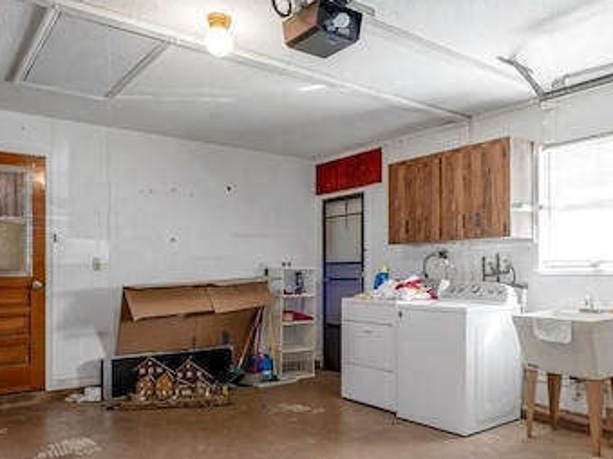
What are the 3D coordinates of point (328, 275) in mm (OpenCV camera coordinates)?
(304, 597, 6733)

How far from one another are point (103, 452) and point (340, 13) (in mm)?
3108

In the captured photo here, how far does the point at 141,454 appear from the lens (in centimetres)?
359

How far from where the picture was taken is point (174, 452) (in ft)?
11.8

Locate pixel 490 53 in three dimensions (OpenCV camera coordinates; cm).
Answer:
(124, -116, 351)

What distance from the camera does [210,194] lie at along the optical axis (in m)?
6.22

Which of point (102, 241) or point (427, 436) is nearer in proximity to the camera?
point (427, 436)

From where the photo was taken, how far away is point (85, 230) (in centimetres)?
555

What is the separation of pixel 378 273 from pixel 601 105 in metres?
2.69

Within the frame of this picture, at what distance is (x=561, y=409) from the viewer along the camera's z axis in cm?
388

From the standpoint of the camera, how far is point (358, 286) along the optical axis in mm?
6191

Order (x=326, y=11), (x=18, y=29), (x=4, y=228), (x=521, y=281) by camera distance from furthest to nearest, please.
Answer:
(x=4, y=228) > (x=521, y=281) > (x=18, y=29) > (x=326, y=11)

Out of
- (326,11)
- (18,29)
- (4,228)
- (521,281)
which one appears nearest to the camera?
(326,11)

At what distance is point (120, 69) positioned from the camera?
4125 mm

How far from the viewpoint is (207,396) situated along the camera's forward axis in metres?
4.96

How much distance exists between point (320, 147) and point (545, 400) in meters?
3.68

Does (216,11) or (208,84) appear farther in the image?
(208,84)

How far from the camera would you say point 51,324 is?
209 inches

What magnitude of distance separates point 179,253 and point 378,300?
8.03 feet

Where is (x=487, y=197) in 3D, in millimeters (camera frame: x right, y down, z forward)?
(1515, -260, 4296)

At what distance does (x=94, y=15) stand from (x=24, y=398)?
142 inches

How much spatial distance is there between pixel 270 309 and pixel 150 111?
7.76ft

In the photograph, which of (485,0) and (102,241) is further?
(102,241)
